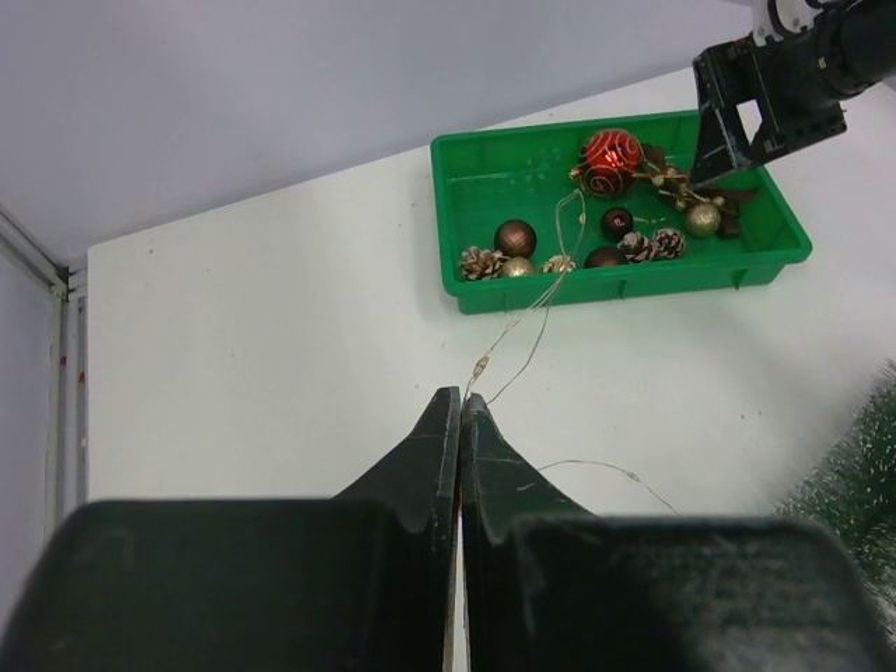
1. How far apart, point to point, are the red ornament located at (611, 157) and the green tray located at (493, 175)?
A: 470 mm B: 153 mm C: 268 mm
B
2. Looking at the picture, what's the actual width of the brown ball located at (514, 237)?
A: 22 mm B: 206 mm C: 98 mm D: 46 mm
D
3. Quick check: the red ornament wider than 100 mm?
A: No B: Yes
A
